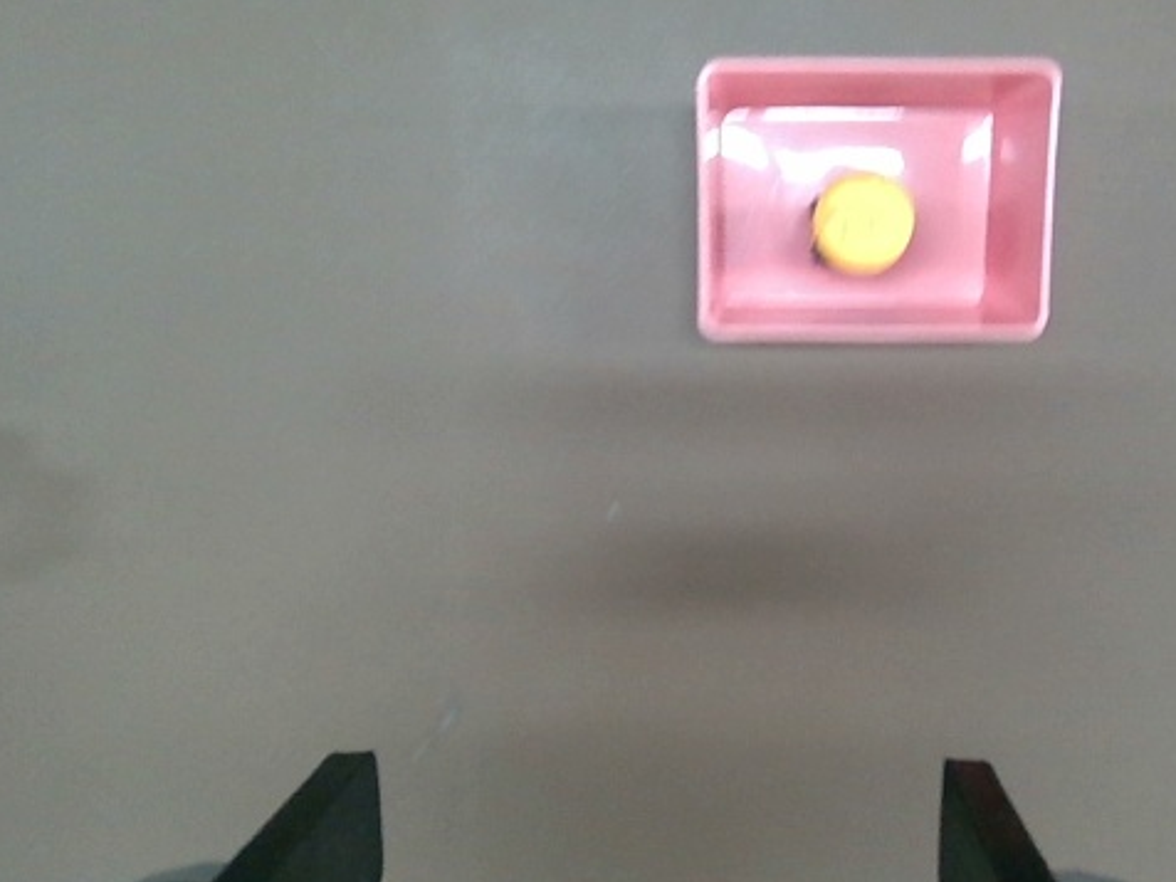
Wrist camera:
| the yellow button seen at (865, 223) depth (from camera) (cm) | 37.1 |
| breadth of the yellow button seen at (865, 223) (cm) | 3.9 |
